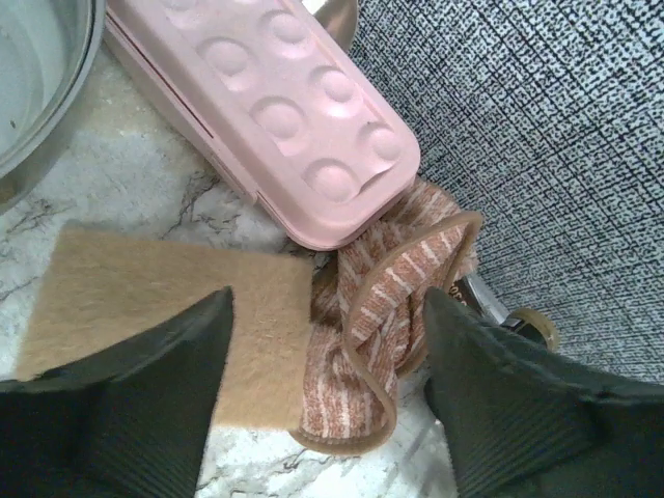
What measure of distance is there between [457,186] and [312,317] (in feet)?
0.597

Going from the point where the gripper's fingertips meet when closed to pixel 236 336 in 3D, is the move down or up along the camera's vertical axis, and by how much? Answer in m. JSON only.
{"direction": "down", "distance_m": 0.031}

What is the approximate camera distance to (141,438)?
80 millimetres

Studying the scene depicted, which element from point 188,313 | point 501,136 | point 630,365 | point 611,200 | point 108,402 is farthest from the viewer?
point 630,365

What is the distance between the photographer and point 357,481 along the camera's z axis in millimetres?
257

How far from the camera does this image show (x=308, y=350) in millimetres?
244

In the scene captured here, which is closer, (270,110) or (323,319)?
(270,110)

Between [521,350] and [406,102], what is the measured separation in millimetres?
294

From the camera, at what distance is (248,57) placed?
243 millimetres

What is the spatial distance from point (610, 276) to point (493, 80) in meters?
0.168

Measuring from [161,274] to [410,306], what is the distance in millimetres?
152

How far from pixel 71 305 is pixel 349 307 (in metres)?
0.145

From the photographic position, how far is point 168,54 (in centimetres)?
22.9

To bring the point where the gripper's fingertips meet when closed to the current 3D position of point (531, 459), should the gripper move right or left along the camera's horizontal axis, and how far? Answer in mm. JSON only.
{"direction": "right", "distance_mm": 40}

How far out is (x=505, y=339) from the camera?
0.312 ft

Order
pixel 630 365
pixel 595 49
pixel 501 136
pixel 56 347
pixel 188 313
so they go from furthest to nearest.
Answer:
pixel 630 365 → pixel 501 136 → pixel 595 49 → pixel 56 347 → pixel 188 313

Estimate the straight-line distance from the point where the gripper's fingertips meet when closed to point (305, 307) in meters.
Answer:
0.103

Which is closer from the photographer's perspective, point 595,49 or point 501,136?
point 595,49

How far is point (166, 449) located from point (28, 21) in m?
0.272

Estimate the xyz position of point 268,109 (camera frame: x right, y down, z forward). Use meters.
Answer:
(-0.039, -0.083, 0.238)

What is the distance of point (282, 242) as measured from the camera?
28.4 cm

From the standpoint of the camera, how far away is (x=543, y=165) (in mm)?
290

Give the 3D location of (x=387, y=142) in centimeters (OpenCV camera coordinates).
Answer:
(3.4, -7.0, 26.1)

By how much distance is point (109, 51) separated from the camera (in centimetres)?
27.2

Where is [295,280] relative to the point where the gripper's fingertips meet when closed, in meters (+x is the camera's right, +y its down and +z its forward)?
(-0.019, 0.000, 0.103)

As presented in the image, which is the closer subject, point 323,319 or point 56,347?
point 56,347

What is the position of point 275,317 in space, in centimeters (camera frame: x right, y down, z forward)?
(-3.5, 4.0, 24.3)
